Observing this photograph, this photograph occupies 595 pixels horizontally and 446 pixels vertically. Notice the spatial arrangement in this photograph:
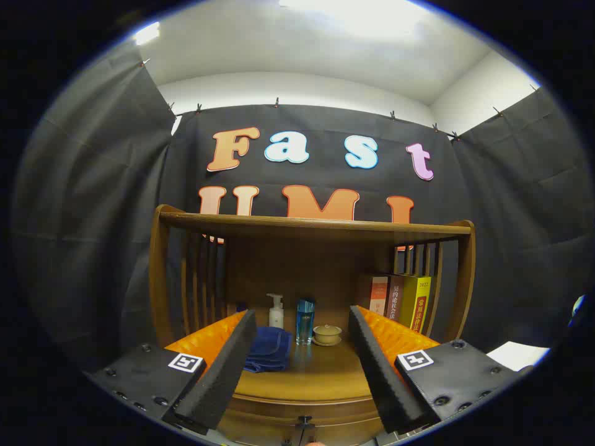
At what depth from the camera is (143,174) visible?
2.788ft

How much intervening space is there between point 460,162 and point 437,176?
1.069ft

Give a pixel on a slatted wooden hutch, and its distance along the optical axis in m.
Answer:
(313,227), 0.291 m

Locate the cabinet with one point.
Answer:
(310, 406)

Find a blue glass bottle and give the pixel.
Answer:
(305, 319)

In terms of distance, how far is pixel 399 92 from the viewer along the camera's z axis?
170.6 centimetres

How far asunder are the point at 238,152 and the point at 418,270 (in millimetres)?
1082

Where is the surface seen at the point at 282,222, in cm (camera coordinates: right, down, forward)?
(-2.2, -0.2, 29.0)

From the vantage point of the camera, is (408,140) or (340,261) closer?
(340,261)

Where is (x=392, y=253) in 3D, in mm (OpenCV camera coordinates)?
(317, 115, 616)

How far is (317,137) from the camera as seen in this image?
42.91 inches

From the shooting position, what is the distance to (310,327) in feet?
1.751

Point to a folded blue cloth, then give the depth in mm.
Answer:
(269, 350), 382 mm

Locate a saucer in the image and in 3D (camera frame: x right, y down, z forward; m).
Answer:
(327, 343), at (0.088, 0.408, 0.495)

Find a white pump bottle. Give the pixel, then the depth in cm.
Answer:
(276, 312), 55.5 cm

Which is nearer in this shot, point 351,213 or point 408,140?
point 351,213

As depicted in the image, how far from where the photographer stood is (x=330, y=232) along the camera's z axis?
0.336m

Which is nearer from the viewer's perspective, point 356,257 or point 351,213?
point 356,257

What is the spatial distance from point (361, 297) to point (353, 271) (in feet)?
0.380

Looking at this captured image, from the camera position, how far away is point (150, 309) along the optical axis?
725 millimetres

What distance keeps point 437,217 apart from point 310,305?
0.904 m

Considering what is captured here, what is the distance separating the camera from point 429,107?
1692mm

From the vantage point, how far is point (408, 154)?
1053 mm
